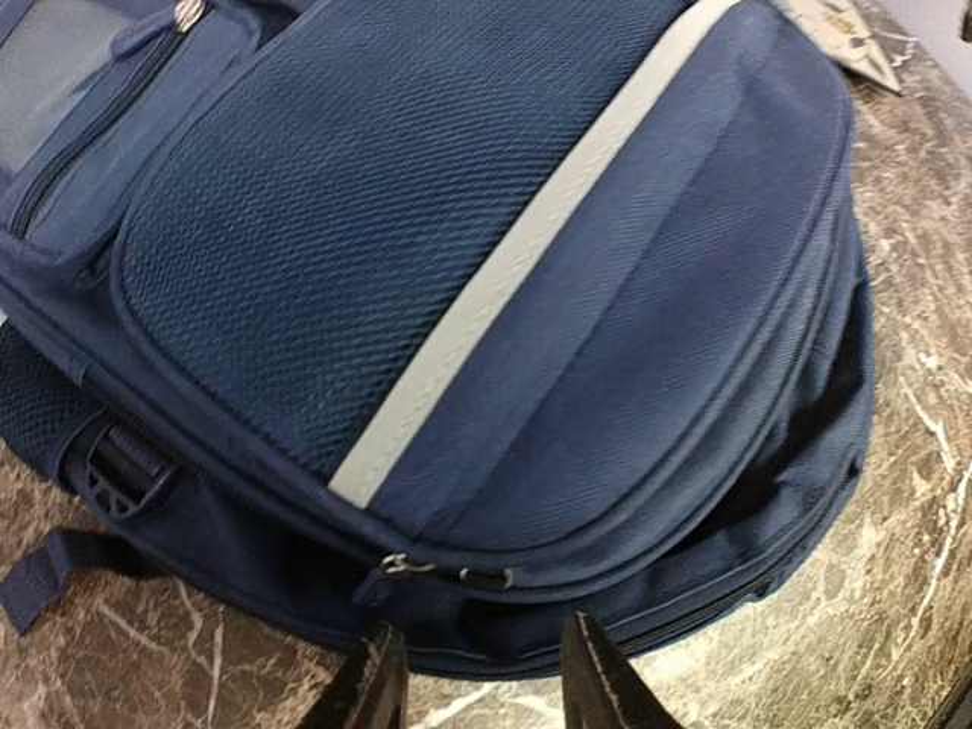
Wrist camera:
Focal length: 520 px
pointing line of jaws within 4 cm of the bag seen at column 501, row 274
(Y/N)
N
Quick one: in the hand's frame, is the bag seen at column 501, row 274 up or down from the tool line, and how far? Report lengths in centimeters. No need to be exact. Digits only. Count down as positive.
-6
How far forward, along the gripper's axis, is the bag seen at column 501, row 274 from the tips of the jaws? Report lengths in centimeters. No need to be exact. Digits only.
5
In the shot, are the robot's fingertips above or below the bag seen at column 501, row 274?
below
